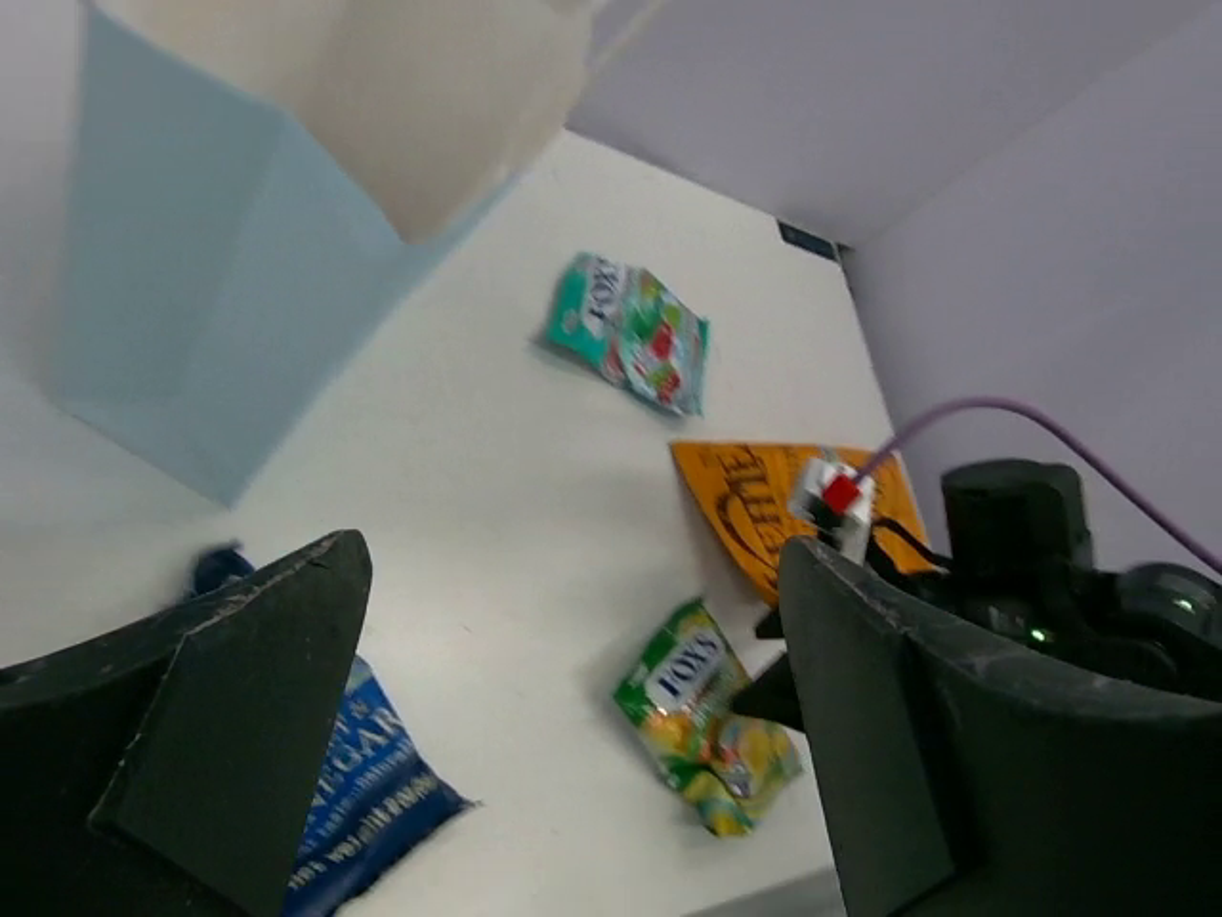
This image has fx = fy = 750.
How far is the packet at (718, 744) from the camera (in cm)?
52.1
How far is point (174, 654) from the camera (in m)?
0.085
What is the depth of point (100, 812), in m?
0.072
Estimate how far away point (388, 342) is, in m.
0.542
